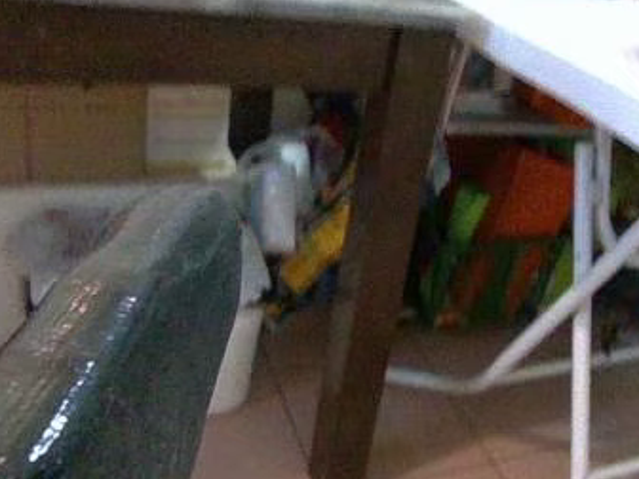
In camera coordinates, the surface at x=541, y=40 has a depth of 27 in.
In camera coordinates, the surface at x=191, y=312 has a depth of 3 in.
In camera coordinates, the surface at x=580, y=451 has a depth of 37 in.
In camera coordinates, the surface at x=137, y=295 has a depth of 3 in.
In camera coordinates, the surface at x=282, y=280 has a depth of 51 in.
